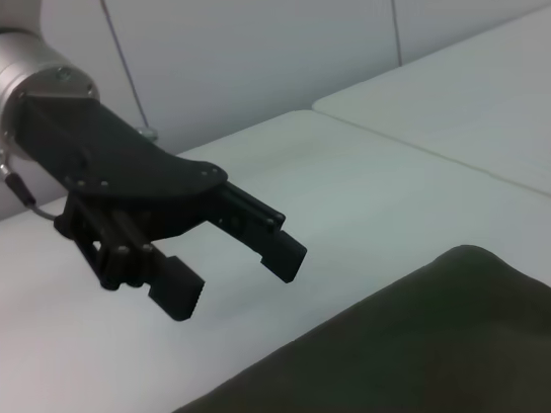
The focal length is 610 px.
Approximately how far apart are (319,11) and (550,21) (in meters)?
0.36

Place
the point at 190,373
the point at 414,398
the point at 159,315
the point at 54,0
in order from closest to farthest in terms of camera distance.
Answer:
the point at 414,398
the point at 190,373
the point at 159,315
the point at 54,0

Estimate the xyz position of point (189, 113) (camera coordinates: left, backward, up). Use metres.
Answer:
(0.113, -0.816, 0.123)

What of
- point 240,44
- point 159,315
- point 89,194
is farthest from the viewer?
point 240,44

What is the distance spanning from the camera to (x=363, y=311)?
0.42 meters

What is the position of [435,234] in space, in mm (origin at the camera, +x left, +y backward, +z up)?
(-128, -487, -22)

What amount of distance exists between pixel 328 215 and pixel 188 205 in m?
0.25

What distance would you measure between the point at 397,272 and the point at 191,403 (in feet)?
0.57

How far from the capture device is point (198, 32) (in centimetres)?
77.9

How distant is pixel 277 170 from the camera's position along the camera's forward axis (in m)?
0.67

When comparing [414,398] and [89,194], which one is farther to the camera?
[414,398]

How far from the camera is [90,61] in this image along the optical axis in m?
0.74

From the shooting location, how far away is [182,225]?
0.33m

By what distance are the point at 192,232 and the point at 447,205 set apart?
23.5cm

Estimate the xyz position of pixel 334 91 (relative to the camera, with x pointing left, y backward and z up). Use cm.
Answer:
(-8.7, -89.7, 16.9)

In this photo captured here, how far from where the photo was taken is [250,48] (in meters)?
0.82

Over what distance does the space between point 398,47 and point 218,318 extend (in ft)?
1.98

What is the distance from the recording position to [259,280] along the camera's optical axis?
485 mm

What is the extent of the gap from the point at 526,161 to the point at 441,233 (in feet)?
0.45

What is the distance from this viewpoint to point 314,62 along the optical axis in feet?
2.83

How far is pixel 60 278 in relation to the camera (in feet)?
1.84

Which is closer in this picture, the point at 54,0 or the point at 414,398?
the point at 414,398
